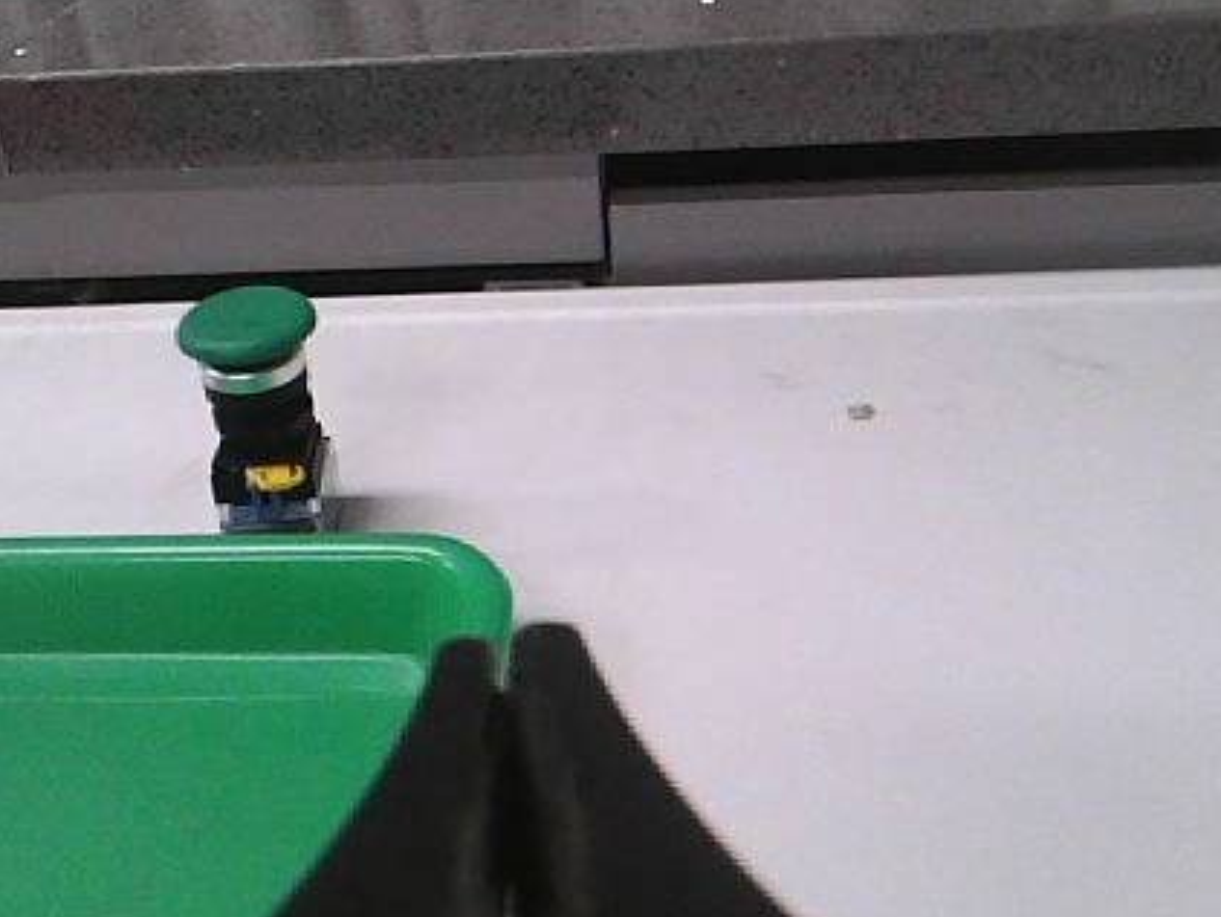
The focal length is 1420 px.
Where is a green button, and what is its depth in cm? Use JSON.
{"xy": [244, 328], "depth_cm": 38.8}
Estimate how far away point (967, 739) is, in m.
0.341
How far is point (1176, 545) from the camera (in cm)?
39.4
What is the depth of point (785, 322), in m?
0.519
